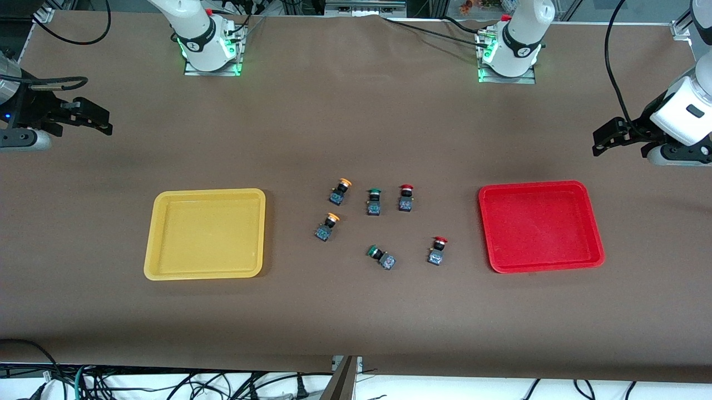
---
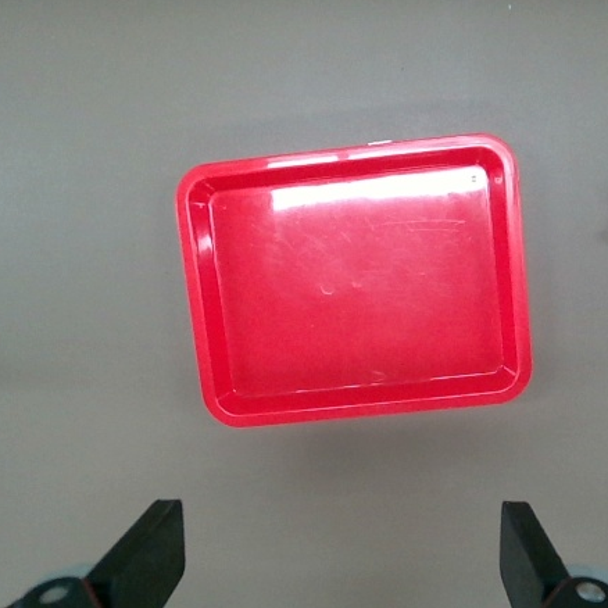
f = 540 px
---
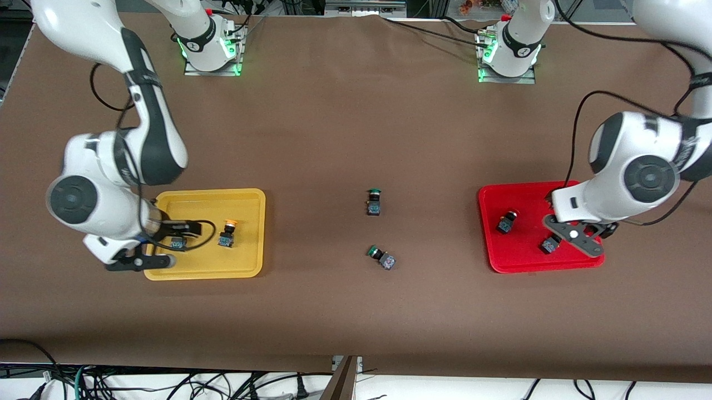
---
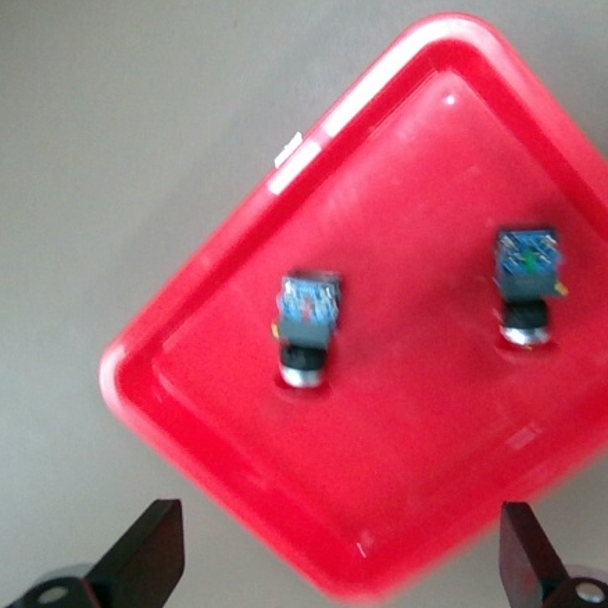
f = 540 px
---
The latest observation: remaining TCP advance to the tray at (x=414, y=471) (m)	0.216
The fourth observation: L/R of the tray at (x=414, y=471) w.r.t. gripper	right
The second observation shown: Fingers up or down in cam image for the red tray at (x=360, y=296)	up
